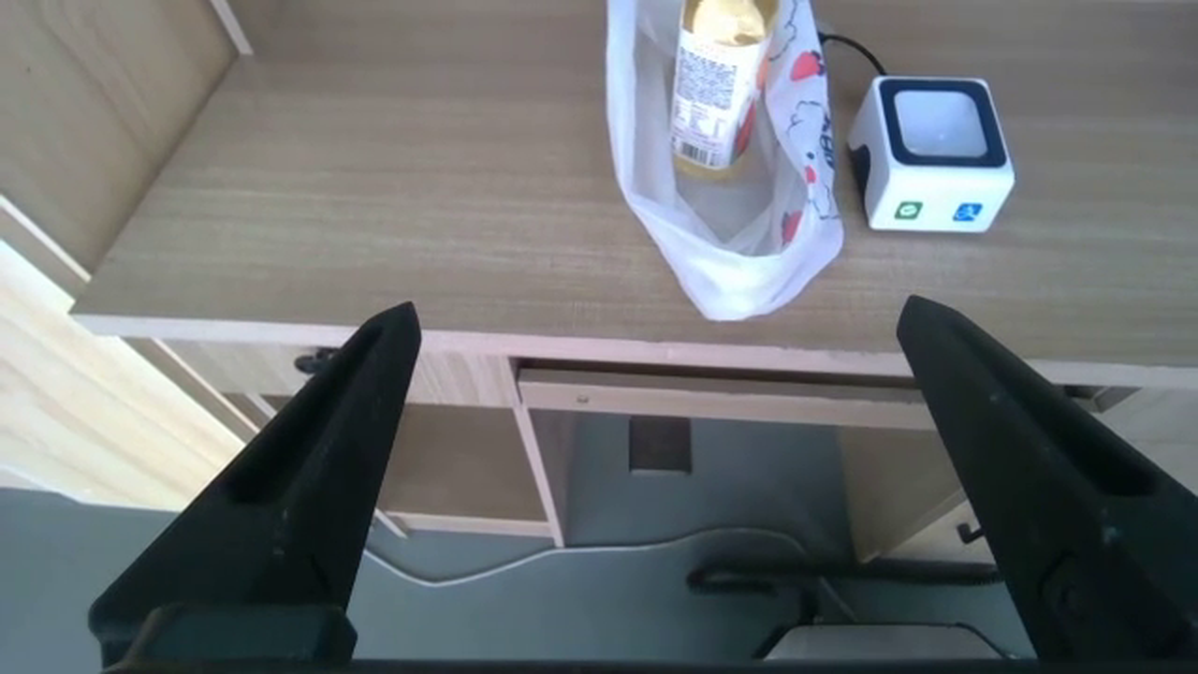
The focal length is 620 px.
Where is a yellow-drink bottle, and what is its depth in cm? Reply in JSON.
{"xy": [712, 85], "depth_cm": 46.5}
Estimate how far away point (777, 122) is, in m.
0.454
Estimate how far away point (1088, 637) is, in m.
0.079
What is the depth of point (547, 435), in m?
0.785
